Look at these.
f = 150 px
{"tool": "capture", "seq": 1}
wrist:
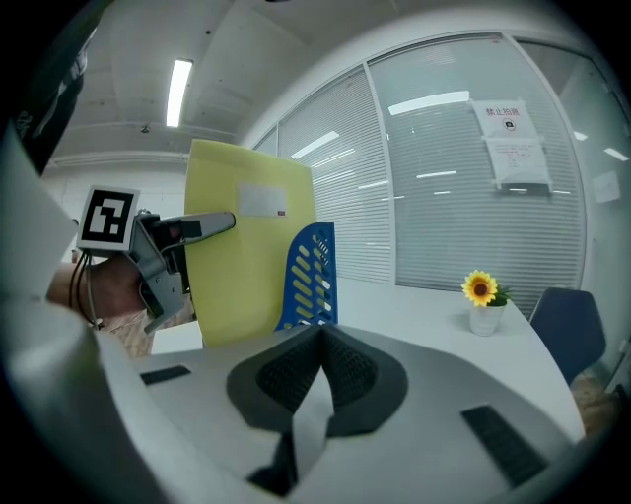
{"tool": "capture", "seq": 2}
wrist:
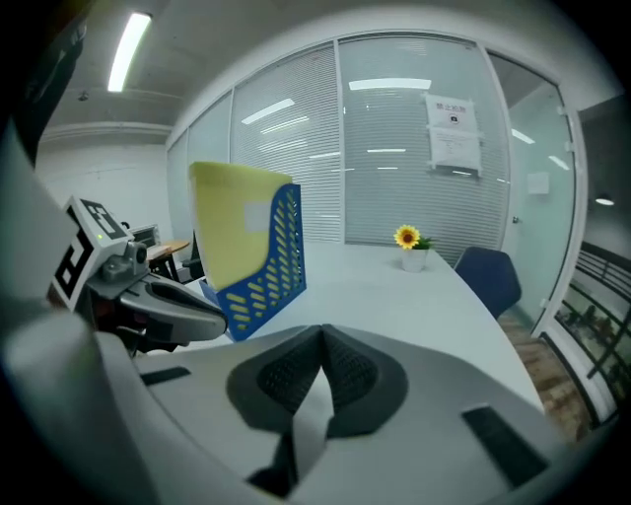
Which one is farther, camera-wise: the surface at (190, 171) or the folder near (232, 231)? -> The folder near (232, 231)
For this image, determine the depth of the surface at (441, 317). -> 291 mm
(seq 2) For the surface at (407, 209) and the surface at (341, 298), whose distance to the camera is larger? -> The surface at (407, 209)
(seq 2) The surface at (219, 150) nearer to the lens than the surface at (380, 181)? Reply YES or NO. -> NO
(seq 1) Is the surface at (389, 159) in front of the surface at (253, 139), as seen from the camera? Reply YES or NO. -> YES
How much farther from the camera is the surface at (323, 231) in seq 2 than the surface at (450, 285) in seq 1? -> 441 mm
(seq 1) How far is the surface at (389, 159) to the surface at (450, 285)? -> 744 mm
